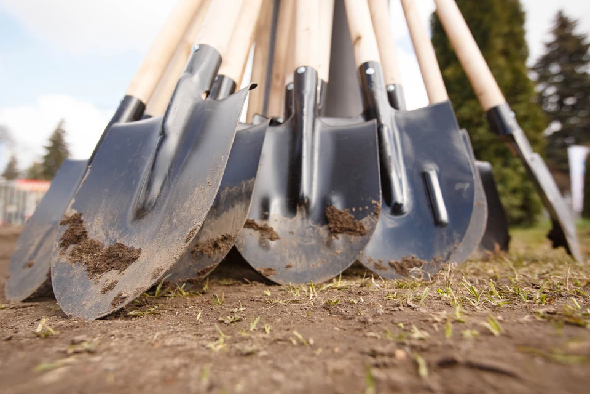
Q: Find the real distance, not the image one, between the clump of soil near x=94, y=250 and the metal shovel blade near x=145, y=196.
A: About 85 millimetres.
Q: Tell me the actual length of the metal shovel blade near x=145, y=196.
A: 367 millimetres.
Q: How long is the clump of soil near x=94, y=250 in reality?
A: Roughly 91 millimetres.
